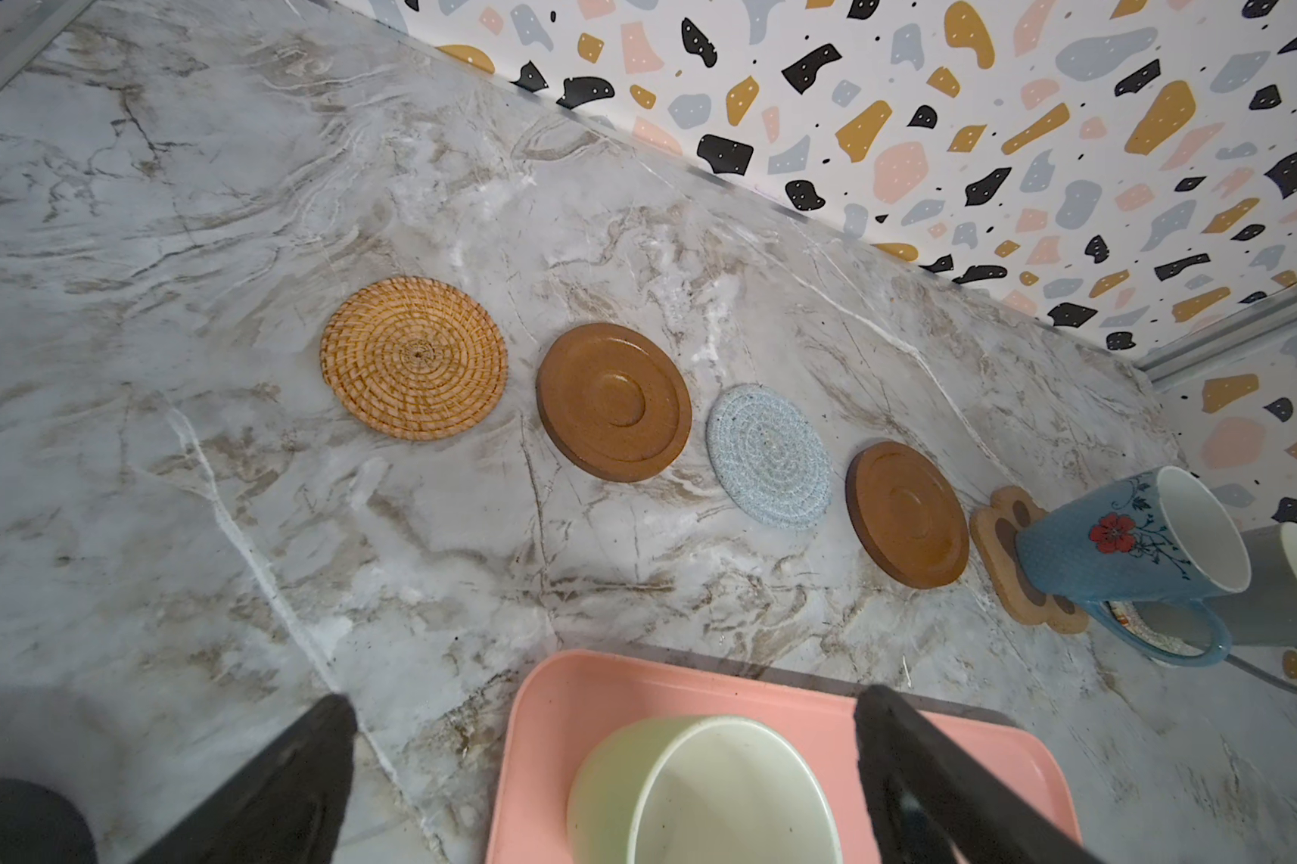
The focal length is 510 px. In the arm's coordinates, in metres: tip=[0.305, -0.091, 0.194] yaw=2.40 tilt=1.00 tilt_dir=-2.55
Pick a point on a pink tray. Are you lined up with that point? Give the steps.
Pink tray: pixel (588, 691)
Where the gripper would land if it went straight down: (463, 730)
Gap right in the picture ≈ 0.062 m
Gap up in the picture ≈ 0.016 m
Picture right, in the arm's axes = (cos(yaw), sin(yaw)) = (cos(2.40), sin(2.40)) = (-0.737, 0.675)
Picture up, in the arm's axes = (-sin(yaw), cos(yaw)) = (-0.675, -0.737)
Move = gap right × picture right + gap up × picture up = 0.062 × (-0.737, 0.675) + 0.016 × (-0.675, -0.737) = (-0.056, 0.030) m
Goal = tip + move = (0.305, -0.091) + (-0.056, 0.030) = (0.249, -0.061) m
Distance to move = √((-0.056)² + 0.030²) = 0.064 m
Lined up (within 0.02 m)? 0.064 ≥ 0.02, so no
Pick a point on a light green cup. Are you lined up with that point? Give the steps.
Light green cup: pixel (688, 790)
Where the gripper would land if it went straight down: (463, 730)
Gap right in the picture ≈ 0.104 m
Gap up in the picture ≈ -0.024 m
Picture right, in the arm's axes = (cos(yaw), sin(yaw)) = (cos(2.40), sin(2.40)) = (-0.737, 0.675)
Picture up, in the arm's axes = (-sin(yaw), cos(yaw)) = (-0.675, -0.737)
Move = gap right × picture right + gap up × picture up = 0.104 × (-0.737, 0.675) + (-0.024) × (-0.675, -0.737) = (-0.060, 0.088) m
Goal = tip + move = (0.305, -0.091) + (-0.060, 0.088) = (0.245, -0.003) m
Distance to move = √((-0.060)² + 0.088²) = 0.107 m
Lined up (within 0.02 m)? 0.107 ≥ 0.02, so no
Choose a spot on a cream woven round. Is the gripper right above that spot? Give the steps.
Cream woven round: pixel (411, 351)
Where the gripper would land if it went straight down: (463, 730)
Gap right in the picture ≈ -0.055 m
Gap up in the picture ≈ 0.190 m
Picture right, in the arm's axes = (cos(yaw), sin(yaw)) = (cos(2.40), sin(2.40)) = (-0.737, 0.675)
Picture up, in the arm's axes = (-sin(yaw), cos(yaw)) = (-0.675, -0.737)
Move = gap right × picture right + gap up × picture up = -0.055 × (-0.737, 0.675) + 0.190 × (-0.675, -0.737) = (-0.088, -0.177) m
Goal = tip + move = (0.305, -0.091) + (-0.088, -0.177) = (0.217, -0.268) m
Distance to move = √((-0.088)² + (-0.177)²) = 0.198 m
Lined up (within 0.02 m)? 0.198 ≥ 0.02, so no
